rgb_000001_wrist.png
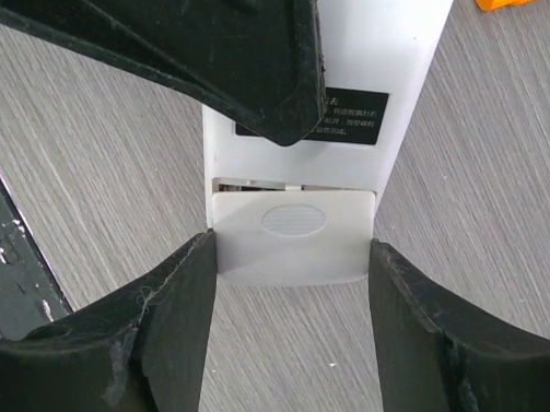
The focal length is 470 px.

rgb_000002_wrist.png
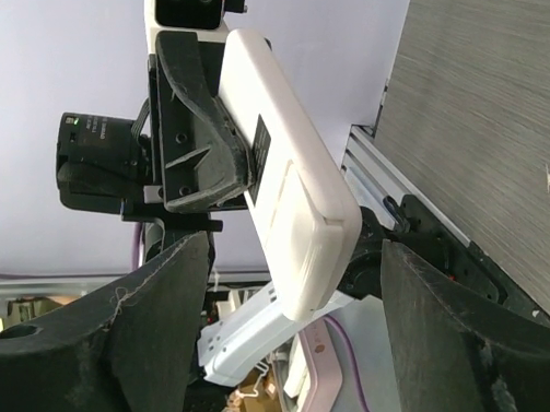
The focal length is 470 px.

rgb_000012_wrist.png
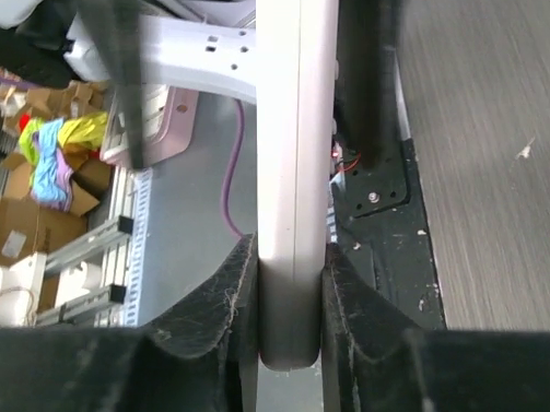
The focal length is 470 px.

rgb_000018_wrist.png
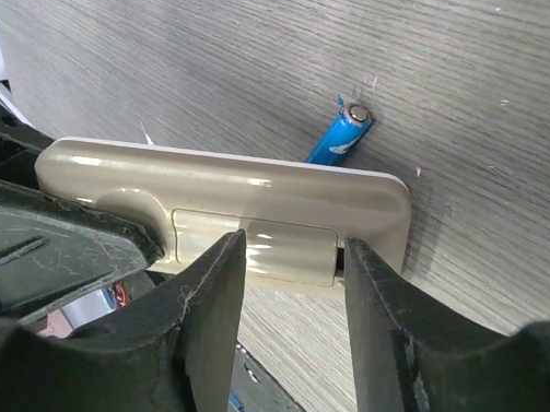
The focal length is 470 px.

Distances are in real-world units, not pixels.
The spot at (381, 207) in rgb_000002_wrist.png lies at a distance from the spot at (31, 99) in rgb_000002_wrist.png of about 501 mm.
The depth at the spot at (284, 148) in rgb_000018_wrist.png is 200 mm.
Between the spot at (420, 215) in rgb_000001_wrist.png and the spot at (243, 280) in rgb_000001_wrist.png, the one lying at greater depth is the spot at (420, 215) in rgb_000001_wrist.png.
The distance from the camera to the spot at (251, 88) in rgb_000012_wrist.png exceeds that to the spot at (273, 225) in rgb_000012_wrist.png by 295 mm.
